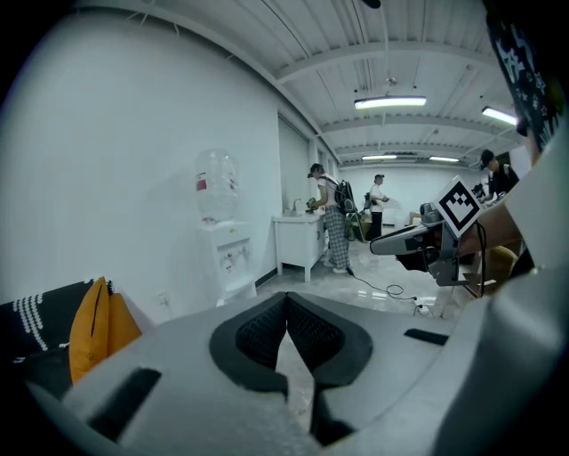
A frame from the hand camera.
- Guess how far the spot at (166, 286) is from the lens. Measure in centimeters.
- Roughly 71.6 centimeters
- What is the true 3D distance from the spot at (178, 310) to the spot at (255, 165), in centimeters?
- Roughly 155.2 centimeters
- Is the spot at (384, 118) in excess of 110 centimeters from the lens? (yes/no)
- Yes
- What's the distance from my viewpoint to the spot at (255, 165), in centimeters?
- Roughly 140.2 centimeters
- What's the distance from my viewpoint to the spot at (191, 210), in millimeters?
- Roughly 878 millimeters
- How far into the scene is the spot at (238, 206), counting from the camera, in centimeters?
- Roughly 125.4 centimeters
